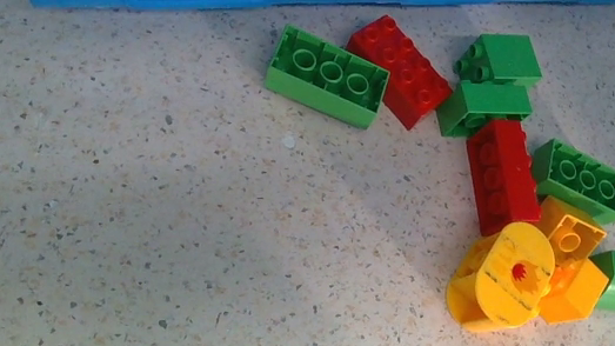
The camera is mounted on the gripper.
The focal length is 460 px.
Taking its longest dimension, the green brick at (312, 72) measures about 6.4 centimetres.
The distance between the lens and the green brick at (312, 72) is 25.2 centimetres.
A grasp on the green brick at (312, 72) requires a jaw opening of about 3.8 centimetres.
